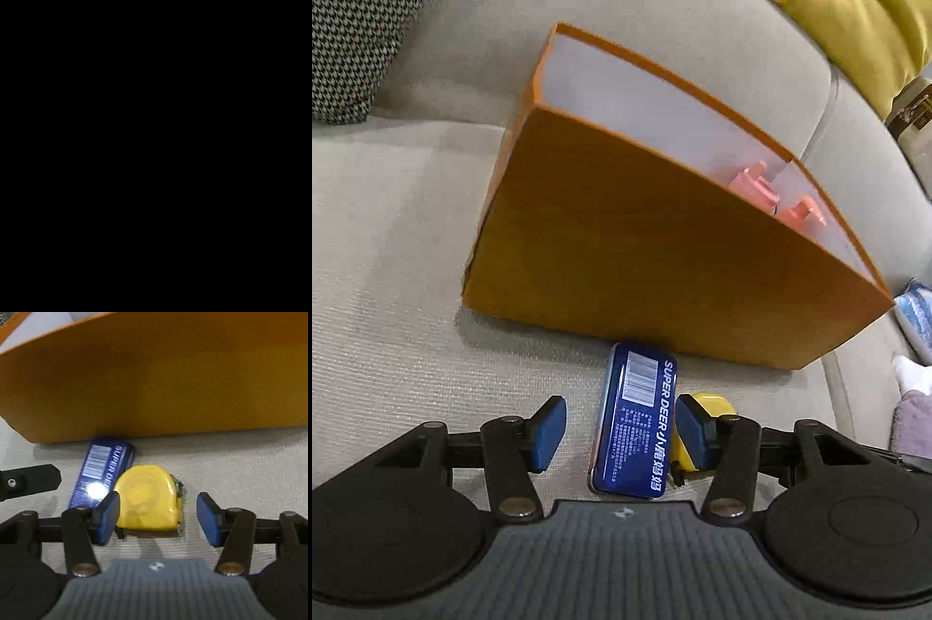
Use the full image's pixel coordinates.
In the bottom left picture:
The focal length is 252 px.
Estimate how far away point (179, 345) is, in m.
0.129
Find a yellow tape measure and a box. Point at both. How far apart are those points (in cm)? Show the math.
Yellow tape measure: at (149, 500), depth: about 16.5 cm
Box: at (163, 373), depth: about 14.9 cm
Offset across the image: about 8.1 cm
Depth offset = 16.5 - 14.9 = 1.6 cm
Distance = sqrt(offset across the image^2 + depth offset^2) = sqrt(8.1^2 + 1.6^2) = 8.3 cm
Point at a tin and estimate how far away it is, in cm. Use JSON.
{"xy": [103, 473], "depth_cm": 20.0}
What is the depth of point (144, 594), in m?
0.047
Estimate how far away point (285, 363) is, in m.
0.126
